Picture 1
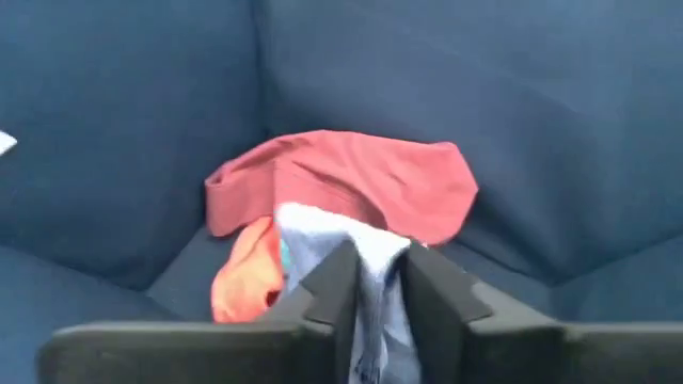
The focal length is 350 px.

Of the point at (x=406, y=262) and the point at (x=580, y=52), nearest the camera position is the point at (x=406, y=262).
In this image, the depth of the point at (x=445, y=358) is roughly 7 cm.
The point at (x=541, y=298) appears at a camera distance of 34 cm.
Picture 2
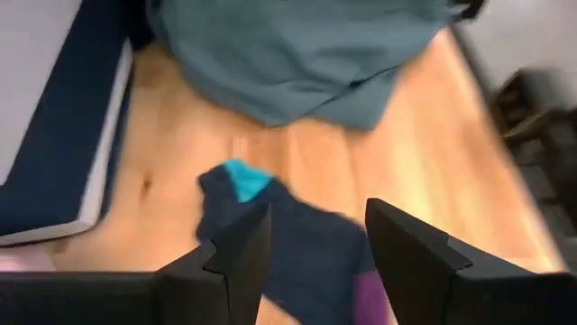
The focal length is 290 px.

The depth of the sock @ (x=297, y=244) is 21 cm.
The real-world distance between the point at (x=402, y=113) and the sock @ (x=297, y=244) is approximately 17 cm.
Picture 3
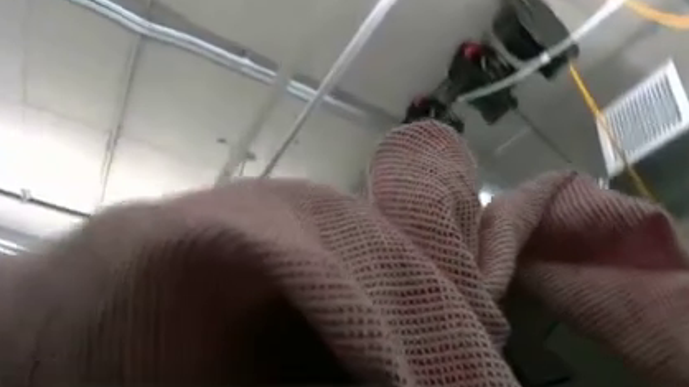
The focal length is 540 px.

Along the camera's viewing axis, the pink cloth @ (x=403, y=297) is 8 cm out.
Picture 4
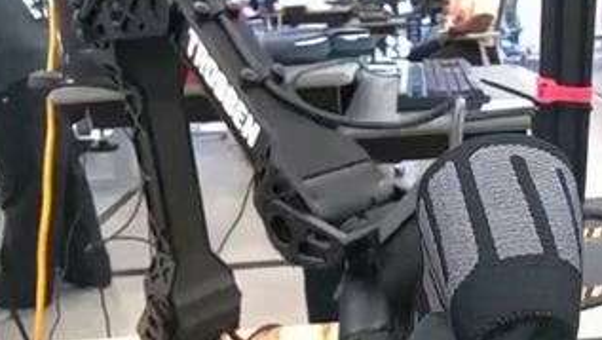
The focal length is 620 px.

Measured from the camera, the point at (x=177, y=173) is 55 cm away.
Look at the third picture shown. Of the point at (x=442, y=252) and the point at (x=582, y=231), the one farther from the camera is the point at (x=582, y=231).
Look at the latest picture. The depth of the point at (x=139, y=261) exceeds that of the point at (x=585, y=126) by 224 cm.
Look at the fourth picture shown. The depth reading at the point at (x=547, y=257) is 9 cm.
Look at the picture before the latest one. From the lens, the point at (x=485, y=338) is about 7 cm away.
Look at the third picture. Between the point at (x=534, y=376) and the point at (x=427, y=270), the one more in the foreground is the point at (x=534, y=376).
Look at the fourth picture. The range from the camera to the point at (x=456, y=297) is 9 cm.
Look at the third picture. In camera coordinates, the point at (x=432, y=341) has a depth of 7 cm.
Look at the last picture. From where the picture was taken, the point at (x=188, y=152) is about 56 cm away.
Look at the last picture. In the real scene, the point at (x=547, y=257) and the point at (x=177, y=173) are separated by 49 cm, point to point.
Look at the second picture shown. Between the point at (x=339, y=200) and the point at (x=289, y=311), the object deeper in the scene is the point at (x=339, y=200).
